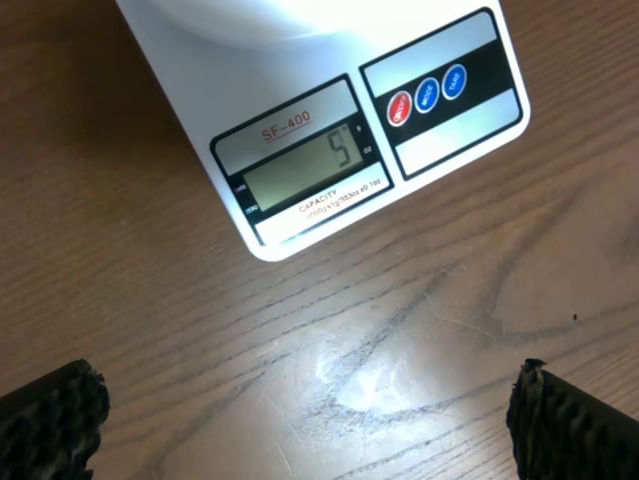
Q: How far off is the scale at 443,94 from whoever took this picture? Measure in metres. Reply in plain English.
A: The depth is 0.199 metres.
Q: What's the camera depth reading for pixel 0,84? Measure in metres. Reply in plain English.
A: About 0.187 metres.
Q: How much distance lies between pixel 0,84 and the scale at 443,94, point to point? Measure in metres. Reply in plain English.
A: Roughly 0.198 metres in a straight line.
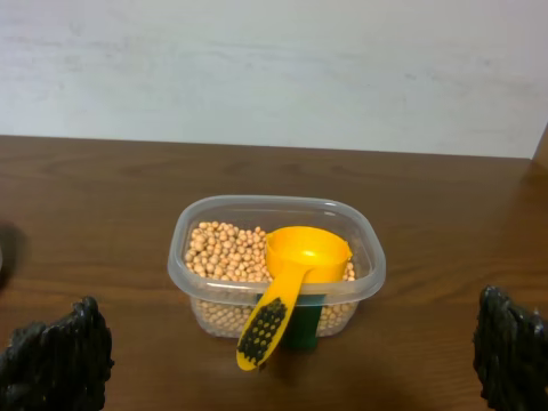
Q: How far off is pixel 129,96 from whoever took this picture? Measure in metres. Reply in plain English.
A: The depth is 0.560 metres.
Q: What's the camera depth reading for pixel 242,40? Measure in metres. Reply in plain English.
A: About 0.536 metres.
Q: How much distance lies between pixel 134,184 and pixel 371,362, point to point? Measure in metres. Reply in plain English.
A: Roughly 0.355 metres in a straight line.
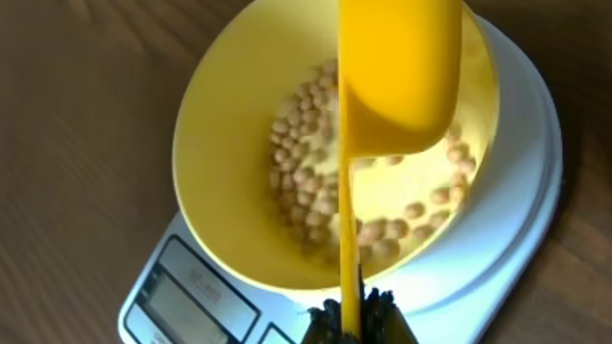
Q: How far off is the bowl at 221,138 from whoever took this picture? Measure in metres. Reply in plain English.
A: The depth is 0.212 metres.
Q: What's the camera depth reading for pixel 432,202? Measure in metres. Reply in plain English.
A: About 0.192 metres.
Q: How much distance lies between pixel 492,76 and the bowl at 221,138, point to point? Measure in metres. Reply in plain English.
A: Roughly 0.110 metres in a straight line.
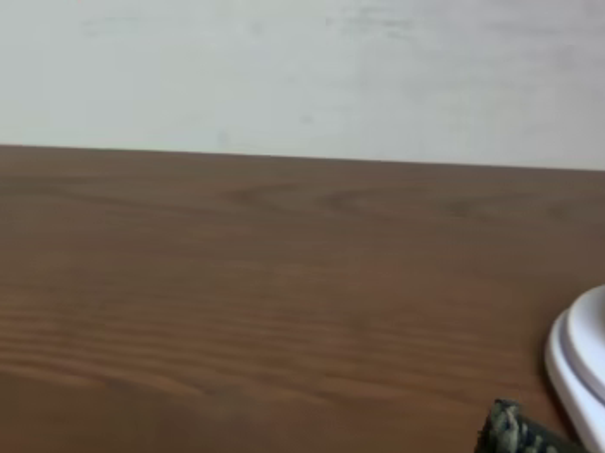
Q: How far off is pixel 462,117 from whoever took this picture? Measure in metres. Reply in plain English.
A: The depth is 0.606 metres.
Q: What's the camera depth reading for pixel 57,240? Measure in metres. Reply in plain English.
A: About 0.428 metres.
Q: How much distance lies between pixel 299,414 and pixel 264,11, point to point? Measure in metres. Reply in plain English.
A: Roughly 0.392 metres in a straight line.
